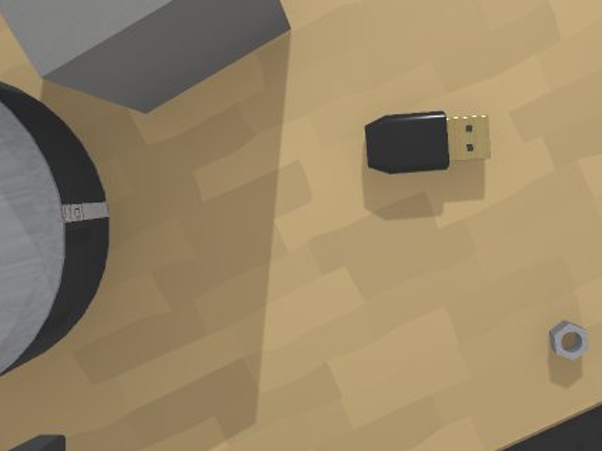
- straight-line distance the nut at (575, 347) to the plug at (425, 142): 75 mm
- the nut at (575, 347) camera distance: 166 mm
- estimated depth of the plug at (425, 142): 161 mm
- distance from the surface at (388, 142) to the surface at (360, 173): 14 mm
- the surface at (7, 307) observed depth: 146 mm
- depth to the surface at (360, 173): 171 mm
